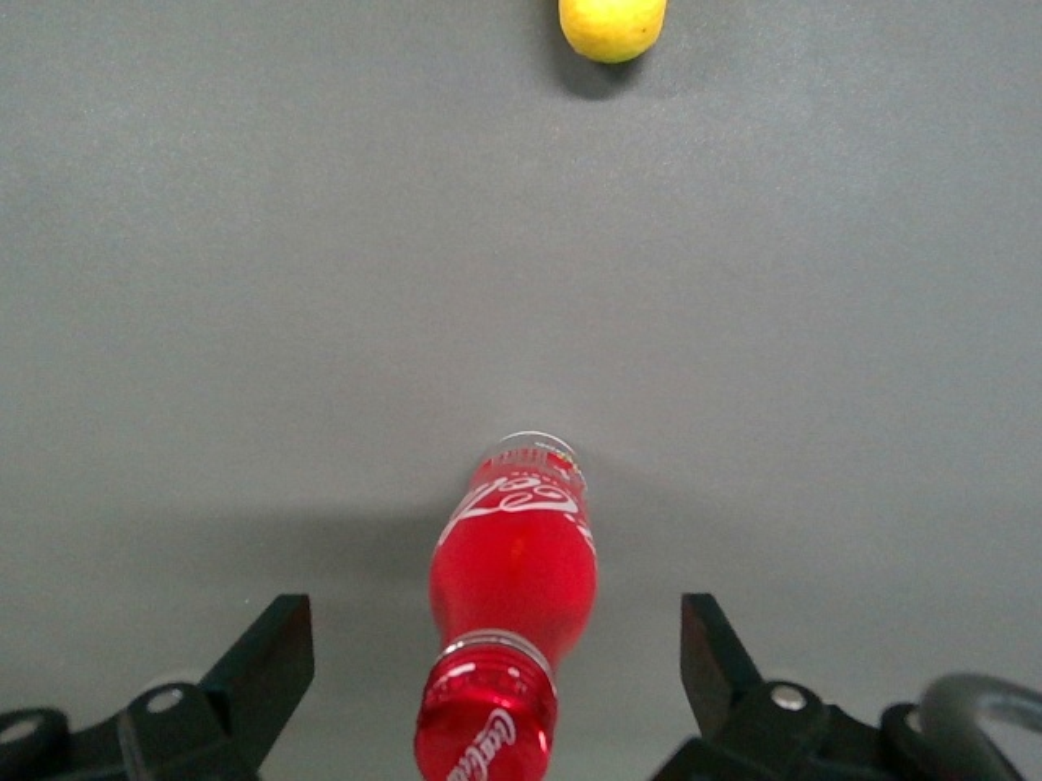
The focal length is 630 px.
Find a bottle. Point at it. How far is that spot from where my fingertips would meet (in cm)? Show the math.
Where the fingertips would meet: at (489, 606), depth ~ 15.5 cm
Bottle: at (515, 560), depth ~ 17.0 cm
Forward = object depth - fingertip depth = 17.0 - 15.5 = 1.5 cm
Right of the fingertips ~ 0.6 cm
Down from the fingertips ~ -0.8 cm
Straight-line distance = sqrt(forward**2 + right**2 + down**2) = sqrt(1.5**2 + 0.6**2 + (-0.8)**2) = 1.8 cm
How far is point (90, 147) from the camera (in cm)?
28.9
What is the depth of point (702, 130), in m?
0.283
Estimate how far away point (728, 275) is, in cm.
29.0
